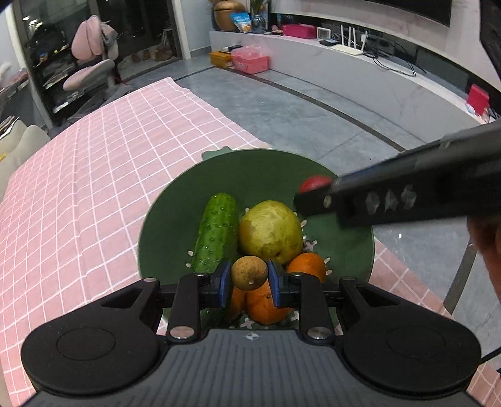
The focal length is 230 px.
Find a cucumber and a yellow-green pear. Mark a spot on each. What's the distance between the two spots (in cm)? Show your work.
Cucumber: pixel (216, 233), depth ≈ 19.1 cm
Yellow-green pear: pixel (271, 232), depth ≈ 20.2 cm
Gap across the image ≈ 4.6 cm
Depth gap = 20.2 − 19.1 = 1.1 cm
Distance = √(gap across the image² + depth gap²) = √(4.6² + 1.1²) = 4.7 cm
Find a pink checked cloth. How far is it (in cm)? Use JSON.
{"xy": [94, 175], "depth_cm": 37.2}
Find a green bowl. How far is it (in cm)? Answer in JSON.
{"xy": [175, 219], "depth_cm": 22.5}
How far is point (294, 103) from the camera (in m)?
1.268
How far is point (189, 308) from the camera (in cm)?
7.4
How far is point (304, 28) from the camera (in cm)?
132.4
